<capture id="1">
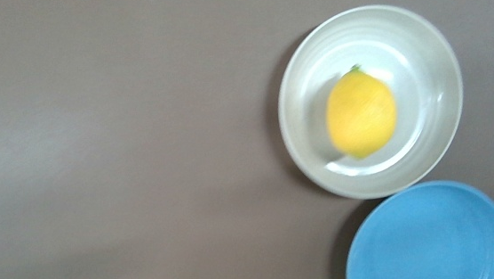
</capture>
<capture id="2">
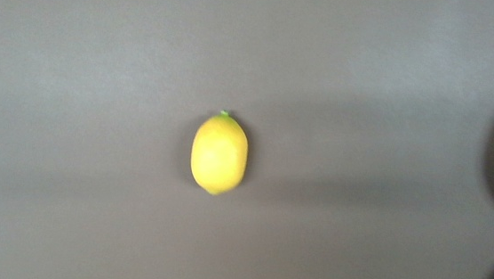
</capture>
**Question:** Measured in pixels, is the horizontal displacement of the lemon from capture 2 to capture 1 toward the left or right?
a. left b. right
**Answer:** b.

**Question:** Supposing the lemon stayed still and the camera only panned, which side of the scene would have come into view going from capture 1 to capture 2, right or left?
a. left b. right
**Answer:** b.

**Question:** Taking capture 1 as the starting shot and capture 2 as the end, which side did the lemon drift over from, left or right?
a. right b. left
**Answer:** a.

